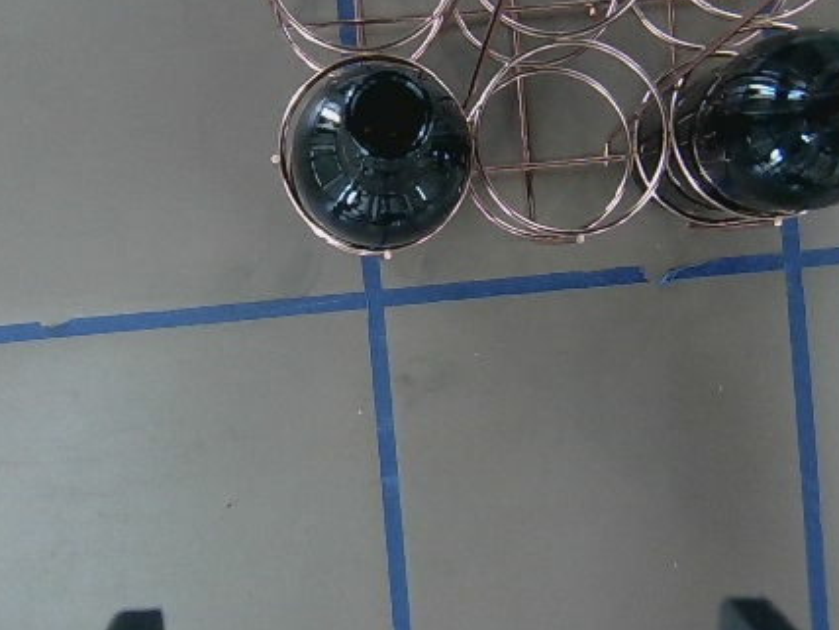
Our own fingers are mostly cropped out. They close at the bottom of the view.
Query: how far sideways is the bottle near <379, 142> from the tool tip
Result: left by 0.9 centimeters
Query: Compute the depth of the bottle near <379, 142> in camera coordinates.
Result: 25.8 centimeters
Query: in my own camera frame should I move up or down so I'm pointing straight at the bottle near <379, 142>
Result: up
